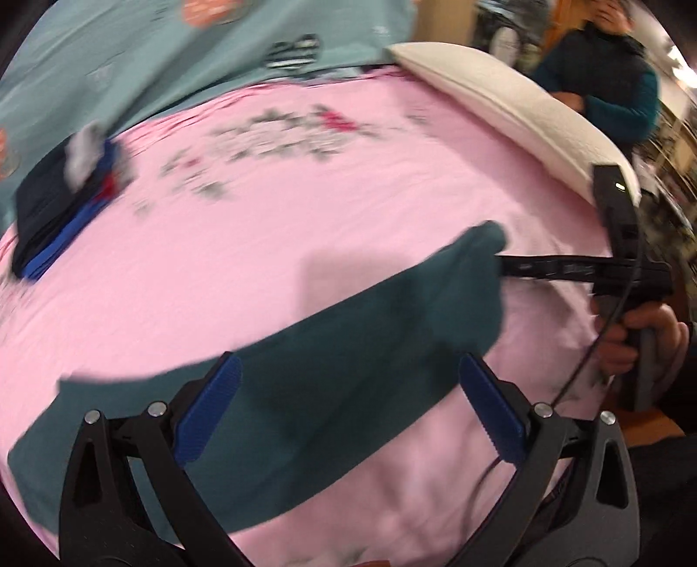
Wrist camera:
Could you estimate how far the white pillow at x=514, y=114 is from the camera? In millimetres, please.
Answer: 362
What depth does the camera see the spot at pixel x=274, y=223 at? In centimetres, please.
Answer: 27.1
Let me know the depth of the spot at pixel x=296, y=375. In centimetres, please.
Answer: 17.6
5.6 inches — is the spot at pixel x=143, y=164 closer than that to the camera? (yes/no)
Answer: no
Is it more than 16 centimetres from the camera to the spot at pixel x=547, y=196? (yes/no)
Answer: yes
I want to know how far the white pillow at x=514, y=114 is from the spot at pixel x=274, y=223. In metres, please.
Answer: 0.482
